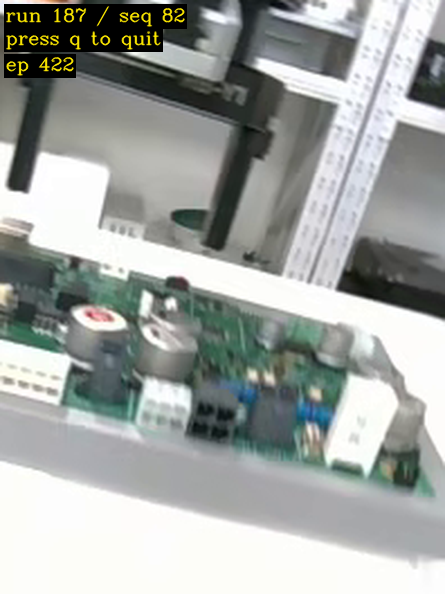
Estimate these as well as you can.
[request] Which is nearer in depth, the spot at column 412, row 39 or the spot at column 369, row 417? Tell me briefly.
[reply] That would be the spot at column 369, row 417.
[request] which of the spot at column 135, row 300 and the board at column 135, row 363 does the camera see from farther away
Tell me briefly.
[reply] The farther one is the spot at column 135, row 300.
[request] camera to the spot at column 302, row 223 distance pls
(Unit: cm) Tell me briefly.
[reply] It's roughly 259.9 cm from the lens.
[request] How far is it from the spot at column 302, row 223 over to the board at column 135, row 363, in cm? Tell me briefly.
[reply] Approximately 233.7 cm.
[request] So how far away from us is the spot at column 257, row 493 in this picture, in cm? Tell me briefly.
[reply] Roughly 25.6 cm from the viewpoint.
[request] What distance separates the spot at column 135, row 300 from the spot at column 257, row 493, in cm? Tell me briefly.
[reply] Close to 13.3 cm.
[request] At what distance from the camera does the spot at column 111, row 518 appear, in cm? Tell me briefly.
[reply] 27.2 cm, roughly.
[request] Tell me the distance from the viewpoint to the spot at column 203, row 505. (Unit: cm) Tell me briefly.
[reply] About 26.0 cm.
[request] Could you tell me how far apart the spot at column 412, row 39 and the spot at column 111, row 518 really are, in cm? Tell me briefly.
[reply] Best guess: 232.3 cm.
